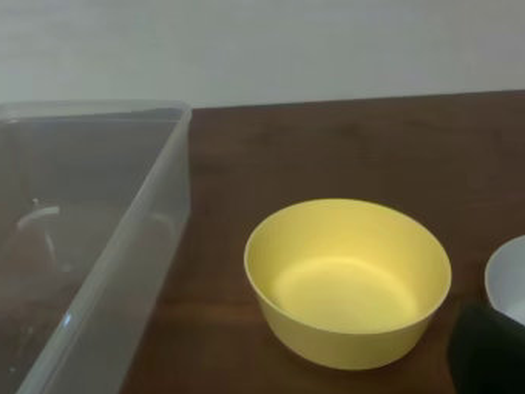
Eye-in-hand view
If someone looks at this photo as it is, which side, right or left, should they search for the yellow bowl at pixel (348, 263)? right
If one arm comes in from the left edge of the photo and another from the right, which arm is nearer to the yellow bowl at pixel (348, 263), right or left? right
